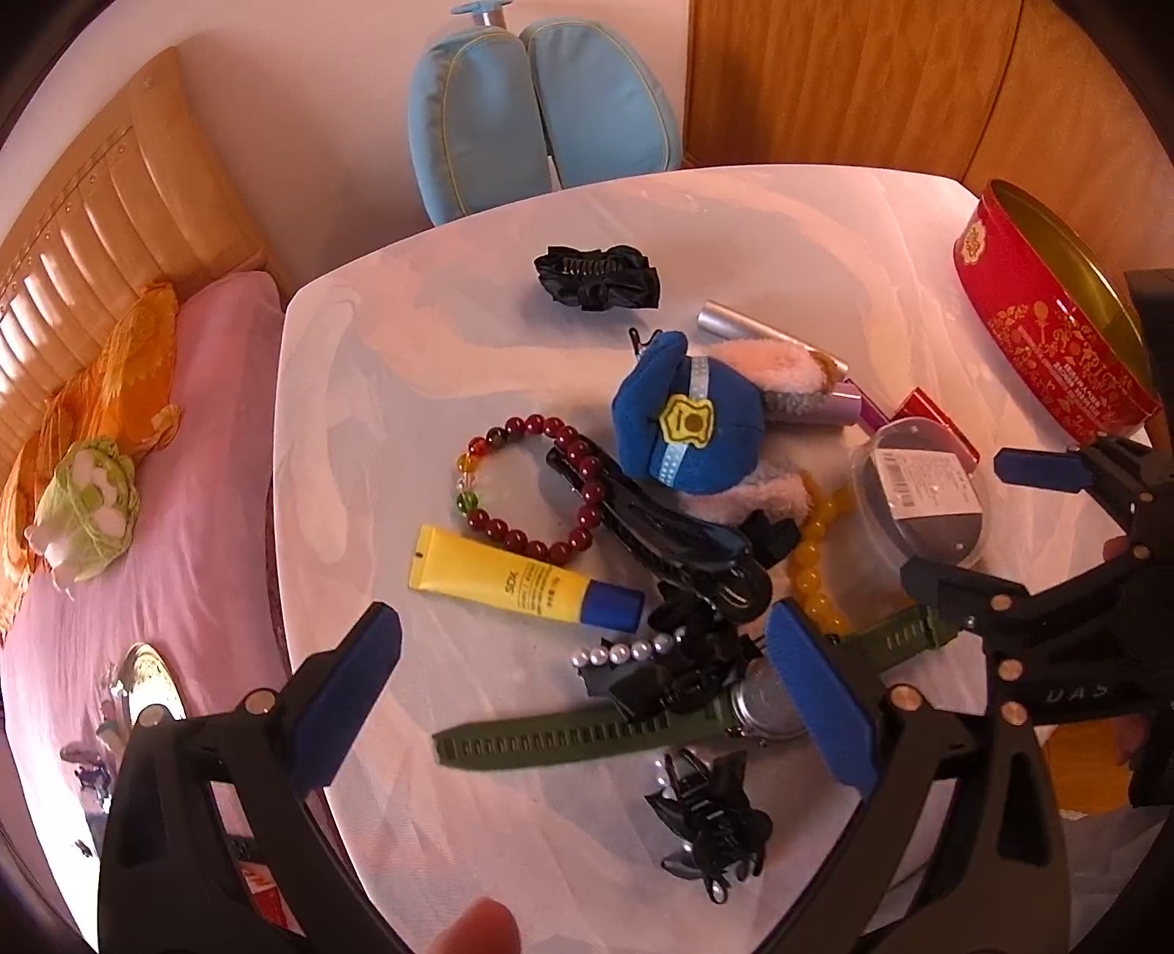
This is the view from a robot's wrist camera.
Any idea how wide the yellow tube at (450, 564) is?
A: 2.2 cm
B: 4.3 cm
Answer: A
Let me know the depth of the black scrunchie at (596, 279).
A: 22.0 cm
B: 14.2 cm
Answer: A
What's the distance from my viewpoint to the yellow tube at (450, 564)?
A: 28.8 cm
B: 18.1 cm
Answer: B
